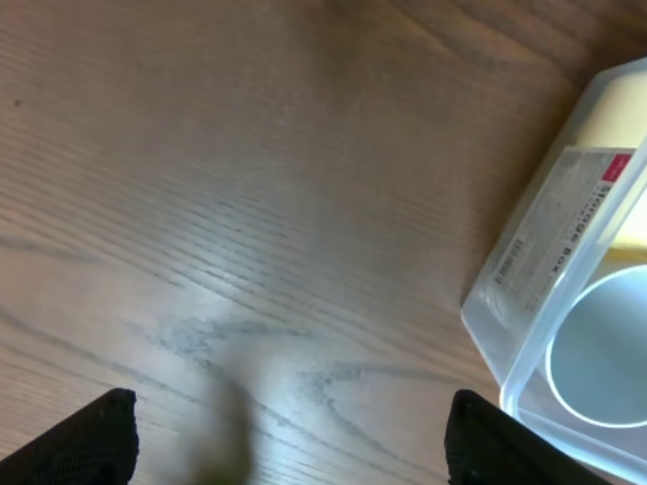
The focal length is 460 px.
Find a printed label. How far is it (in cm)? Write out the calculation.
Position in the image: (587, 168)
Endpoints: (508, 301), (600, 148)
Size in the image = √((600 - 508)² + (301 - 148)²) = 179 px
Real size ≈ 8.2 cm
Distance from the camera = focal length × real size / size in the image = 460 × 8.2 / 179 = 21.1 cm
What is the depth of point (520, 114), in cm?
25.2
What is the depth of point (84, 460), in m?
0.077
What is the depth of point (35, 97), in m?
0.258
